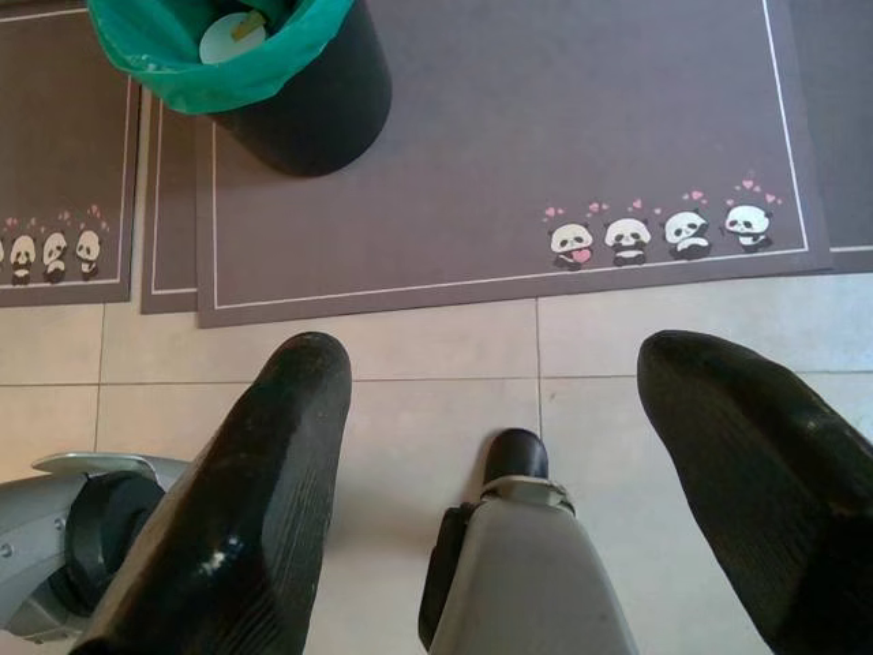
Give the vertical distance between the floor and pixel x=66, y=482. Pixel x=66, y=482 is 14.2 in above the floor.
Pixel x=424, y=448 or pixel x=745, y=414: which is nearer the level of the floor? The one that's lower is pixel x=424, y=448.
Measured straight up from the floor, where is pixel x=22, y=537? Pixel x=22, y=537 is 15.7 in above the floor.
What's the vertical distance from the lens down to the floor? The lens's height over the floor is 25.8 in.
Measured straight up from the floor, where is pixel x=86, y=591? Relative to the floor, the height of pixel x=86, y=591 is 14.6 in.
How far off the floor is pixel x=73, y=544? Pixel x=73, y=544 is 14.7 in above the floor.
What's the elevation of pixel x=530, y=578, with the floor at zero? Relative to the floor, the height of pixel x=530, y=578 is 18.2 in.
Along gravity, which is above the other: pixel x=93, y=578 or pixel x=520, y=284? The one that's higher is pixel x=93, y=578.
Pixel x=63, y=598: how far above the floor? Measured up from the floor, pixel x=63, y=598 is at 14.5 in.
